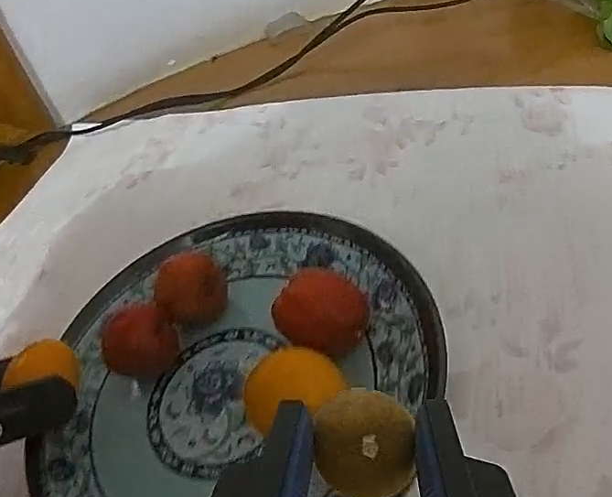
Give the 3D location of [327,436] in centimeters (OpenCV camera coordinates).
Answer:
(0.4, 4.1, 11.9)

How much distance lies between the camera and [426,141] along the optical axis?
0.990 ft

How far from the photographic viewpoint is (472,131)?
0.972 ft

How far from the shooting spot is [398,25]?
432 millimetres

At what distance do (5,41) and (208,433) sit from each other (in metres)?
0.429

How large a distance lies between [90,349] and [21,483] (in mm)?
72

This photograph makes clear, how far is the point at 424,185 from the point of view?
0.894 feet

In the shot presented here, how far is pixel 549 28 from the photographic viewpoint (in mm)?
365

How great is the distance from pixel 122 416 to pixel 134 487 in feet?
0.116

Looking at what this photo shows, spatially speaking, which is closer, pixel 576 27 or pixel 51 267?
pixel 51 267

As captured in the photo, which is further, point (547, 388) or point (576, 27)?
point (576, 27)

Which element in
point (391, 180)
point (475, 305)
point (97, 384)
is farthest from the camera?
point (391, 180)

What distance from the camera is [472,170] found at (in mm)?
271

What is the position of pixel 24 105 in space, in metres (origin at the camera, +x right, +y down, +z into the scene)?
(-0.273, -0.137, 0.482)

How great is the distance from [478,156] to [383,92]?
108mm

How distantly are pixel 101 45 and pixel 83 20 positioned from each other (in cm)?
3.0

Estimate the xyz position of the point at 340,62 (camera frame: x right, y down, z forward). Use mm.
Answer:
(24, -141, 412)

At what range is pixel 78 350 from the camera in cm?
24.6

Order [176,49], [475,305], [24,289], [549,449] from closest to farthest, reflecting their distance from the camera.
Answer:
[549,449], [475,305], [24,289], [176,49]

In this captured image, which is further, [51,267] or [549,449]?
[51,267]

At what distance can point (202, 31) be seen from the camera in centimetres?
48.8

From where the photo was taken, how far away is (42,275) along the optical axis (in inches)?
12.83

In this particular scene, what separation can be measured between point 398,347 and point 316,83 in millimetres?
253
